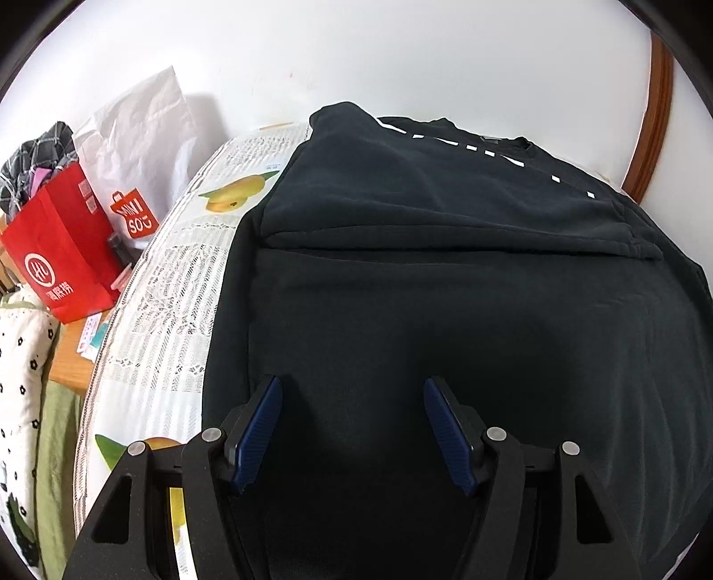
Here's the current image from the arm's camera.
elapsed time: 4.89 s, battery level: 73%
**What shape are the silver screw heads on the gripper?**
The screw heads are round.

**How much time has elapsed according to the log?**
4.89 s

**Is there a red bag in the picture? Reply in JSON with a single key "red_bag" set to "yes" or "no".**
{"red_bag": "yes"}

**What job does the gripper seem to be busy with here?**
Folding a dark garment

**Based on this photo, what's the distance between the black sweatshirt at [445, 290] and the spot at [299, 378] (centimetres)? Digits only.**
8.8

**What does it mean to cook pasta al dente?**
Tender but still firm to bite

